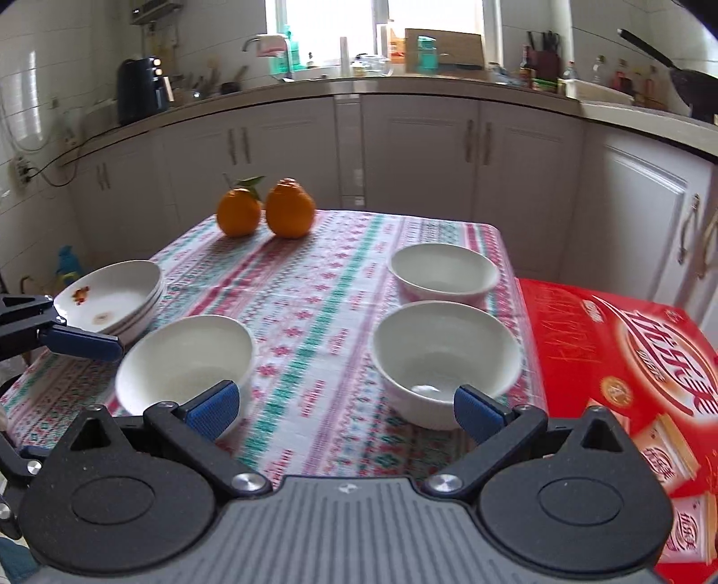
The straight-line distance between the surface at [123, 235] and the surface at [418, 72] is 1624 mm.
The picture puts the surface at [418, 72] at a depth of 1098 mm.
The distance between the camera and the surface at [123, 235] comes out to 1451 mm.
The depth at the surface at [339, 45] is 1143 mm.
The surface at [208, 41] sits 1213 mm from the camera.
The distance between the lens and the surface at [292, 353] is 306 mm.
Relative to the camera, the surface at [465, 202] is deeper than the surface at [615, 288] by 367 mm.
